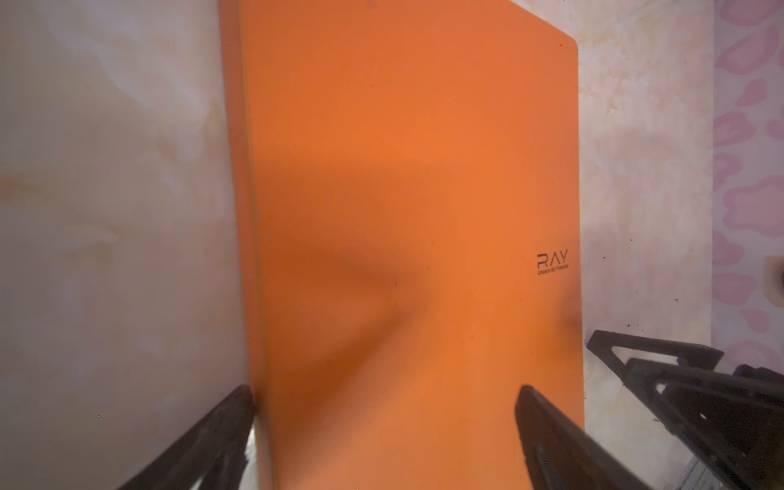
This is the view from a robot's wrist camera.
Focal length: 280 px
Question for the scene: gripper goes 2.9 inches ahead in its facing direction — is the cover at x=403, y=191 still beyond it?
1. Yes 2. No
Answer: 2
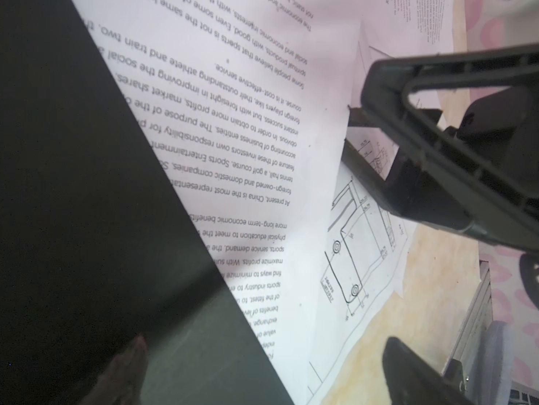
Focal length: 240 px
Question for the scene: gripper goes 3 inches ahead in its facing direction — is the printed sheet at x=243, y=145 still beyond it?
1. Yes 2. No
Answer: 2
